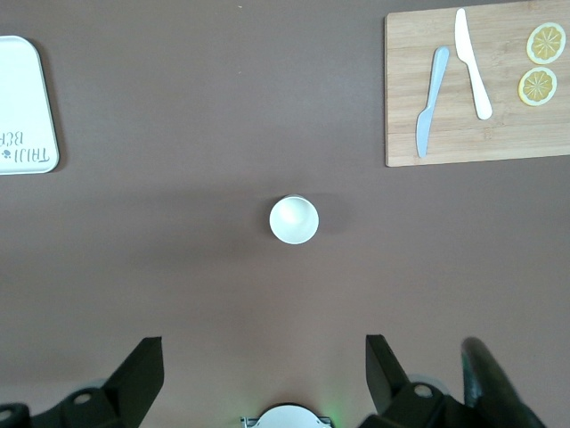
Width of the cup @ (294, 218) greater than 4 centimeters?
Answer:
Yep.
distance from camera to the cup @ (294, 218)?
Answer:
Around 59.7 centimeters.
